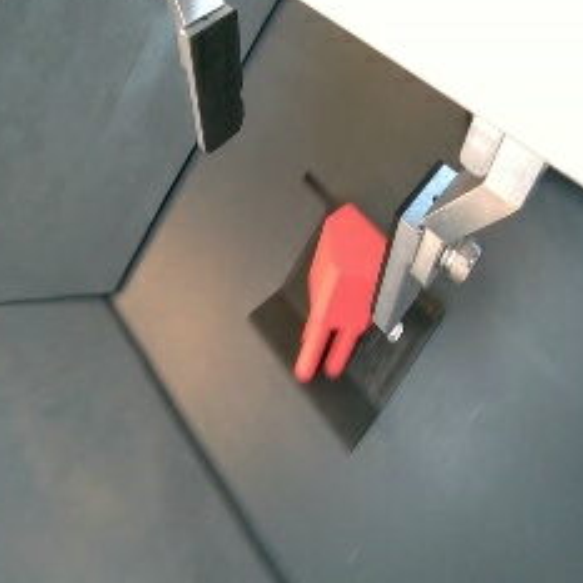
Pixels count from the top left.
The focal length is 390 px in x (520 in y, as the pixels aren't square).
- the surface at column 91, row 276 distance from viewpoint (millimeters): 426
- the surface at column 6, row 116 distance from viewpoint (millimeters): 362
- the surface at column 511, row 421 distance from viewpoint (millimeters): 295
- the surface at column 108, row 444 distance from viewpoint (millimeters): 369
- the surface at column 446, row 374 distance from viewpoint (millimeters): 313
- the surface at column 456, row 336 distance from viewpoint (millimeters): 312
